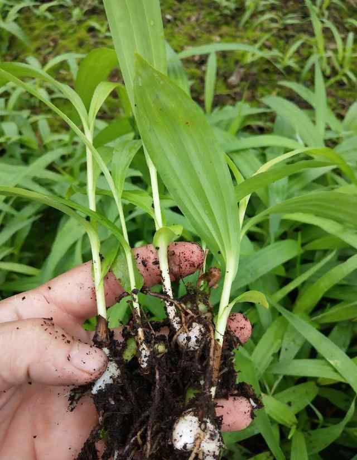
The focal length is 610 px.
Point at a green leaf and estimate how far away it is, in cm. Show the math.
Position in the image: (188, 160)
Edge pixels: (138, 56), (235, 271)
Span in the image = sqrt((235 - 138)^2 + (271 - 56)^2) = 236 px
Actual span ≈ 8.9 cm
Depth = focal length * actual span / span in the image = 610 * 8.9 / 236 = 23.0 cm
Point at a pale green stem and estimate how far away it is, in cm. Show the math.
Position in the image: (94, 235)
Edge pixels: (86, 128), (101, 316)
Span in the image = sqrt((101 - 86)^2 + (316 - 128)^2) = 189 px
Actual span ≈ 7.7 cm
Depth = focal length * actual span / span in the image = 610 * 7.7 / 189 = 24.9 cm
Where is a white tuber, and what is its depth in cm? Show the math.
Position in the image: (106, 374)
Edge pixels: (96, 394), (113, 360)
Span in the image = sqrt((113 - 96)^2 + (394 - 360)^2) = 38 px
Actual span ≈ 1.5 cm
Depth = focal length * actual span / span in the image = 610 * 1.5 / 38 = 24.1 cm
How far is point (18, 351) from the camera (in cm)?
22.5
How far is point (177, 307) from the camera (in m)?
0.246
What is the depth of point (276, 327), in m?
0.303
